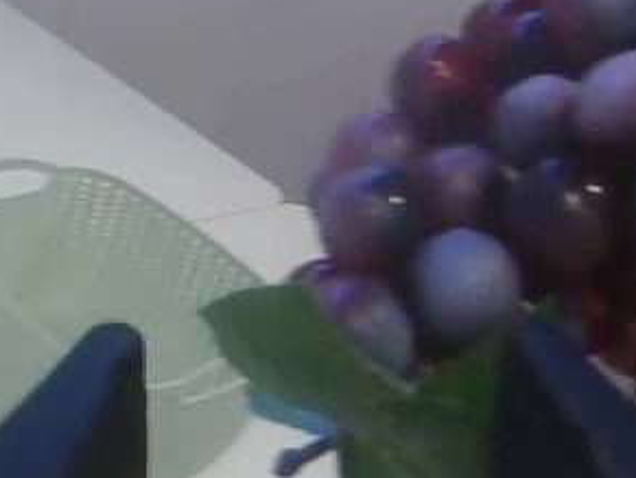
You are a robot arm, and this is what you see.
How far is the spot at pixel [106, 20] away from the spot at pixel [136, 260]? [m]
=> 0.838 meters
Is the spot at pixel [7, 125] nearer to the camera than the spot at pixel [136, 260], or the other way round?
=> The spot at pixel [136, 260]
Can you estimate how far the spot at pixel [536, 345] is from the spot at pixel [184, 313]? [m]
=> 0.610 meters
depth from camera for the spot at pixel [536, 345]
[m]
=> 0.113 meters
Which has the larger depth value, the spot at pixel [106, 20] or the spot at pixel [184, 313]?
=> The spot at pixel [106, 20]
